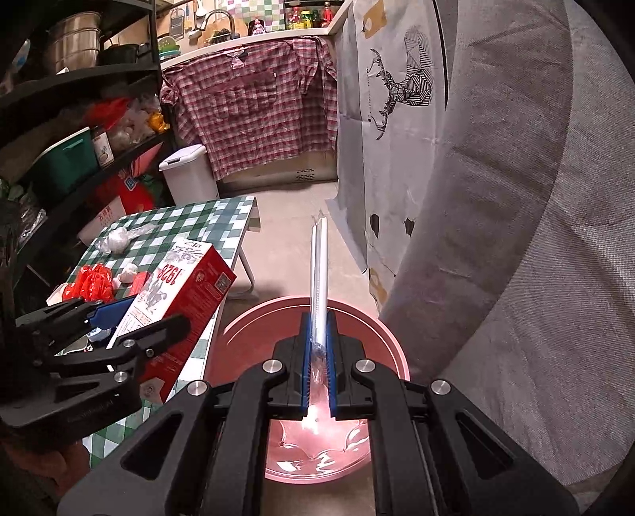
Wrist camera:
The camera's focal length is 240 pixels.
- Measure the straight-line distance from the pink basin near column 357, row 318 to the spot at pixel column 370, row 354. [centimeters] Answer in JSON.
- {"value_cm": 5.8}
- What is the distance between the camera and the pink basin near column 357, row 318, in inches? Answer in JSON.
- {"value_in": 12.7}
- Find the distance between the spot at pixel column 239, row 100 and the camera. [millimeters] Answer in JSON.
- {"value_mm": 893}
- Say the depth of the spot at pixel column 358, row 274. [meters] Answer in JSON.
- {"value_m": 0.758}
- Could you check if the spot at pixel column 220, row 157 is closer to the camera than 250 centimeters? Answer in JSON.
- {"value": true}
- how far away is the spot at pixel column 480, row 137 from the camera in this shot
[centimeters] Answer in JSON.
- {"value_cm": 14.3}
